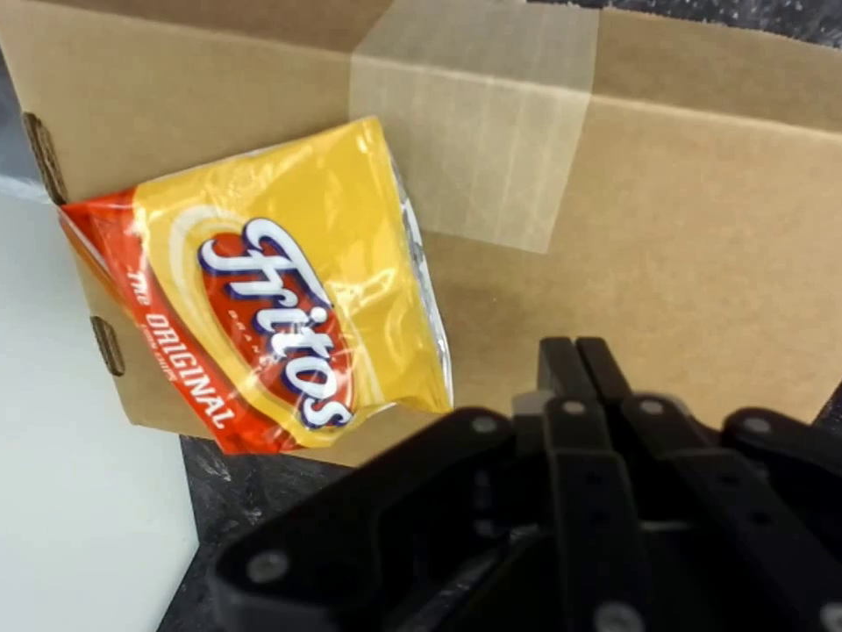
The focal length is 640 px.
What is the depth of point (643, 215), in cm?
21.9
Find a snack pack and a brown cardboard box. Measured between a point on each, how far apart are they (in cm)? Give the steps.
Snack pack: at (254, 251), depth ~ 22.5 cm
Brown cardboard box: at (690, 183), depth ~ 20.9 cm
Difference across the image ~ 14.8 cm
Depth difference = 22.5 - 20.9 = 1.6 cm
Distance = sqrt(difference across the image**2 + depth difference**2) = sqrt(14.8**2 + 1.6**2) = 14.9 cm
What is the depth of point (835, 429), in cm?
38.1
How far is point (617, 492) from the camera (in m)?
0.09
